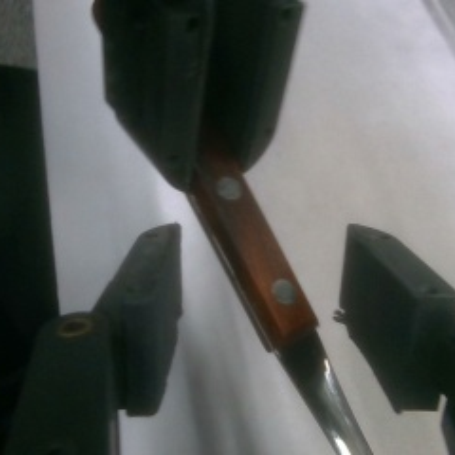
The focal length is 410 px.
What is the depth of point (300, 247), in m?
0.153
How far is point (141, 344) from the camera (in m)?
0.065
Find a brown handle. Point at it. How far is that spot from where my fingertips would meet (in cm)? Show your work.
Where the fingertips would meet: pixel (257, 252), depth: about 11.2 cm
Brown handle: pixel (220, 198), depth: about 8.6 cm
Forward = object depth - fingertip depth = 8.6 - 11.2 = -2.6 cm
Right of the fingertips: about -1.0 cm
Down from the fingertips: about -1.3 cm
Straight-line distance = sqrt(forward^2 + right^2 + down^2) = sqrt((-2.6)^2 + (-1.0)^2 + (-1.3)^2) = 3.1 cm
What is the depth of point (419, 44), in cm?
22.5
